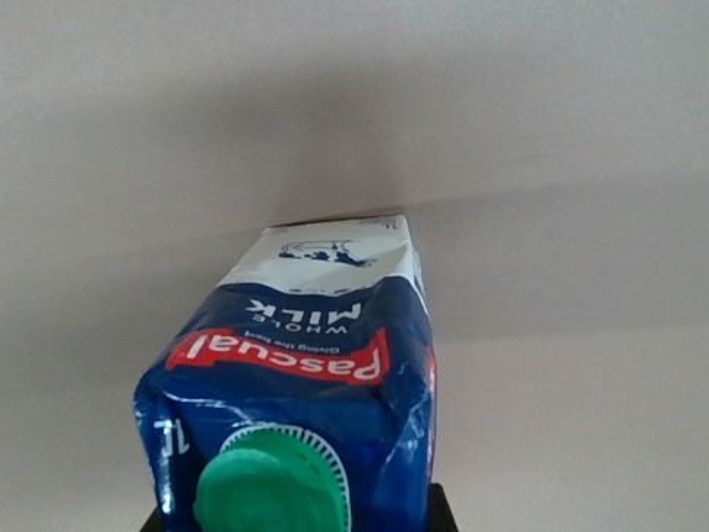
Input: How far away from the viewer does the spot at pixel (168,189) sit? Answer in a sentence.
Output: It's about 0.292 meters away.
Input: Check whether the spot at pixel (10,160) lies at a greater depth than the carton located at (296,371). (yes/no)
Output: yes
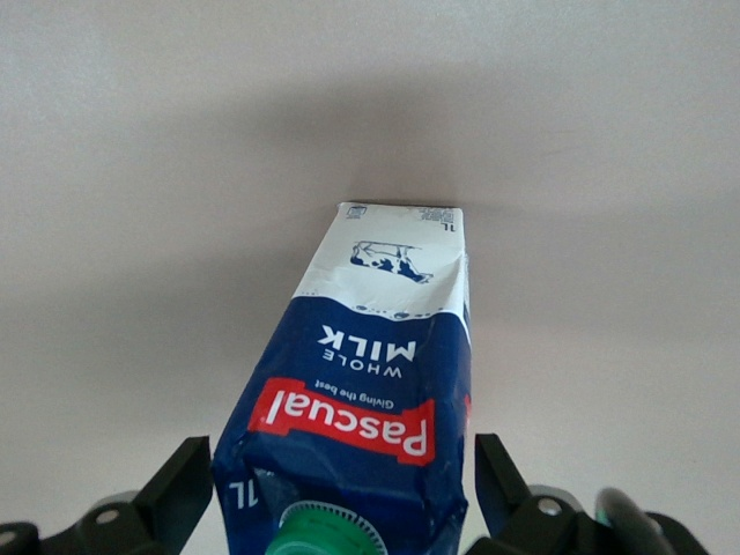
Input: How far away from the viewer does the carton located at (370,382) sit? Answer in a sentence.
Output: It's about 0.147 meters away.
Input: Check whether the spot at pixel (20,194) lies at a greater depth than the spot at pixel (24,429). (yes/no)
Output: no
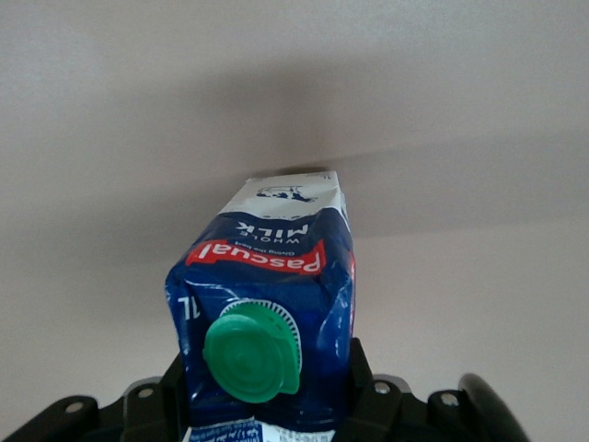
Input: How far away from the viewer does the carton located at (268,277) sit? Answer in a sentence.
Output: It's about 0.119 meters away.
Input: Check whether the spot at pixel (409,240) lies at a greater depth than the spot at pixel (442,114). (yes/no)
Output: yes
